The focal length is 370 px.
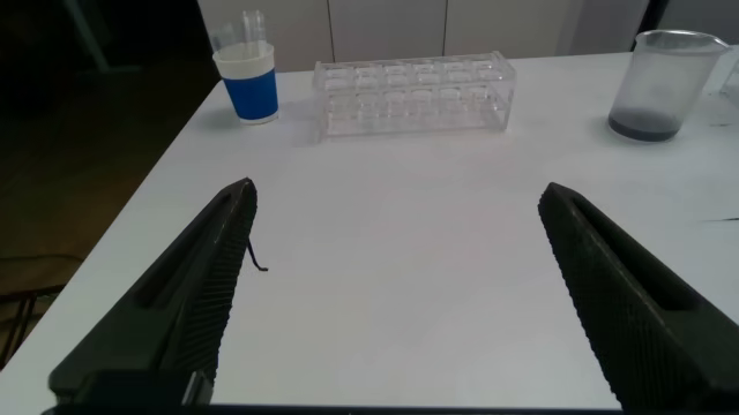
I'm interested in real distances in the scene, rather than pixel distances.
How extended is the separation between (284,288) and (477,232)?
17.7 centimetres

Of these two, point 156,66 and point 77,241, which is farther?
point 156,66

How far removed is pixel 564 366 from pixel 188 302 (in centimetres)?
25.2

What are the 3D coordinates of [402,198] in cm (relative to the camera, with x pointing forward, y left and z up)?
(38.0, -4.0, 0.7)

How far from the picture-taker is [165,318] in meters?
0.070

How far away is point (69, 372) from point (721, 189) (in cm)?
50.4

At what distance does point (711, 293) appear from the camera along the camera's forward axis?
0.278 metres

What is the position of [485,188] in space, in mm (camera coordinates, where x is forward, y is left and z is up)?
(385, -127, 18)

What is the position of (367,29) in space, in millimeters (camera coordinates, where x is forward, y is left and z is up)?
(1293, -17, 615)

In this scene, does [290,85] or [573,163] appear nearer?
[573,163]

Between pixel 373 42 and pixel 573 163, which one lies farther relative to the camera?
pixel 373 42

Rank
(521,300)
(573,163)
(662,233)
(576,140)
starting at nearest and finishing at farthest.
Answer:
1. (521,300)
2. (662,233)
3. (573,163)
4. (576,140)

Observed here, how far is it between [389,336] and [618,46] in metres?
1.365

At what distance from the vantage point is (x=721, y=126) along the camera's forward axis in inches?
17.68

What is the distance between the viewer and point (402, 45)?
1.331 metres

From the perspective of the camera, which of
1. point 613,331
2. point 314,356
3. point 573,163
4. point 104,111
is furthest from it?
point 104,111

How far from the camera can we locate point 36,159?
1.969 metres

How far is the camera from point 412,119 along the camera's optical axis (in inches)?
18.44

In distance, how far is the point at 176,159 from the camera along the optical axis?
1.510ft

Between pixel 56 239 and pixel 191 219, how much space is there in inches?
61.72

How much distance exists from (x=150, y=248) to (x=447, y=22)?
1.264 m

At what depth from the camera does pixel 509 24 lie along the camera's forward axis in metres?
1.139

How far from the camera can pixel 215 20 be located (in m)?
1.164
